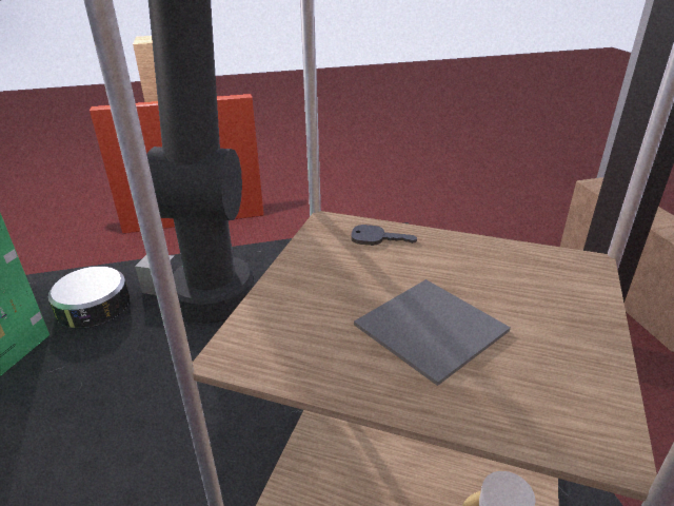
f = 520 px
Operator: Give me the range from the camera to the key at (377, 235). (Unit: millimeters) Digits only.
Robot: 389
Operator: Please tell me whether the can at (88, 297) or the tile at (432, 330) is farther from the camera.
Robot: can
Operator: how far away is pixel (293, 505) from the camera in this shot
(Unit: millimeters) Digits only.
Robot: 414
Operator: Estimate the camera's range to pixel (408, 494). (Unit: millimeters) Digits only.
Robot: 420
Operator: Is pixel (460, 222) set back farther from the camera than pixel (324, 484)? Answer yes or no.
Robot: Yes.
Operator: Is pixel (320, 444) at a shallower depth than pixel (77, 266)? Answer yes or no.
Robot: Yes.
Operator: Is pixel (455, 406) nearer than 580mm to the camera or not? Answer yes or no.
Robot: Yes.
